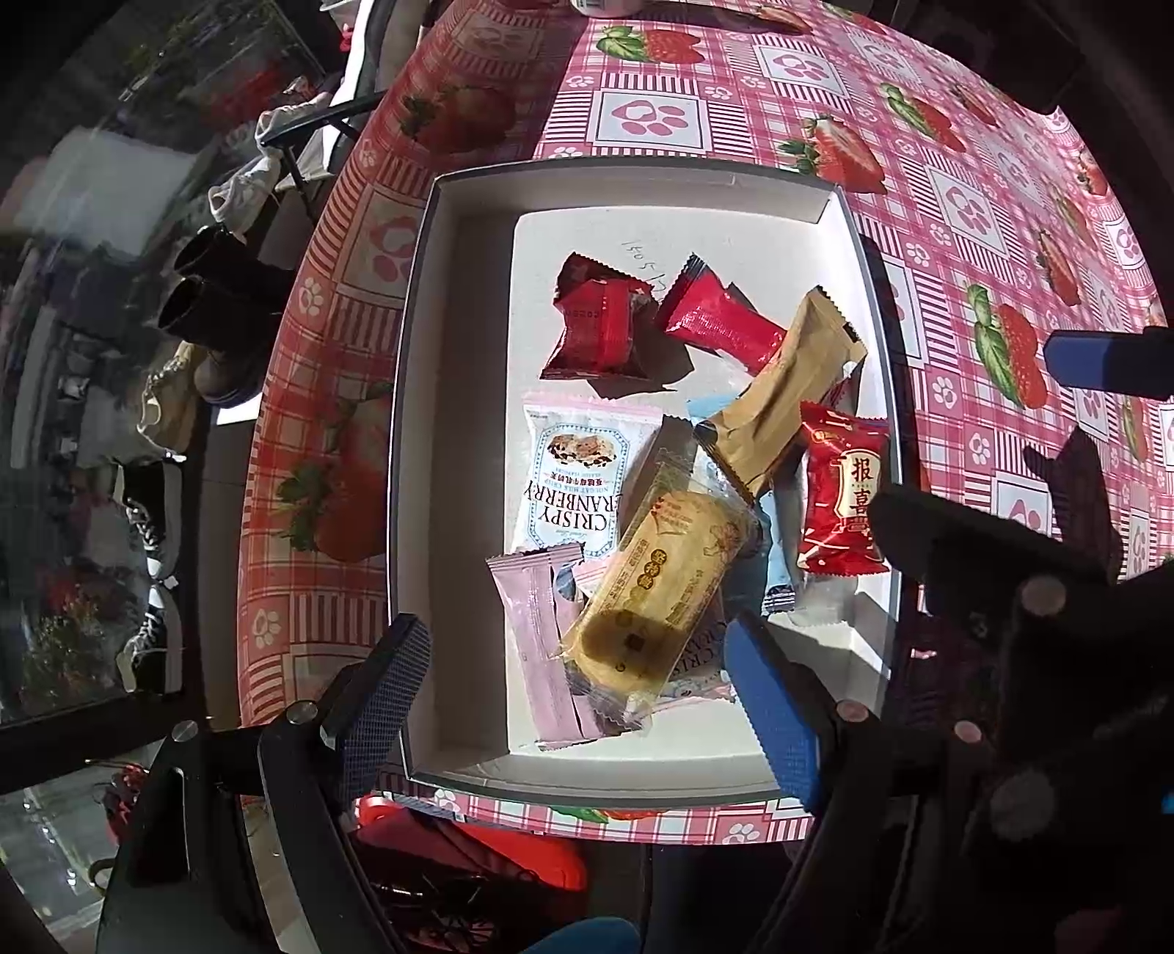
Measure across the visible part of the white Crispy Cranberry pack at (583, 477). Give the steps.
Real span ≈ 5.8 cm
Endpoints: (574, 542), (594, 402)
Apparent span = √((594 - 574)² + (542 - 402)²) = 141 px
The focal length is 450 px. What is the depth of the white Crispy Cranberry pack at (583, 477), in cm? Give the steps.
Depth = focal length × real span / apparent span = 450 × 5.8 / 141 = 18.5 cm
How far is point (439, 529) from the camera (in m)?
0.202
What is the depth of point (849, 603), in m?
0.182
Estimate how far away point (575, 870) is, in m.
0.423
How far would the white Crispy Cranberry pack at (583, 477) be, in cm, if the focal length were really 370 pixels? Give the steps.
Depth = focal length × real span / apparent span = 370 × 5.8 / 141 = 15.2 cm
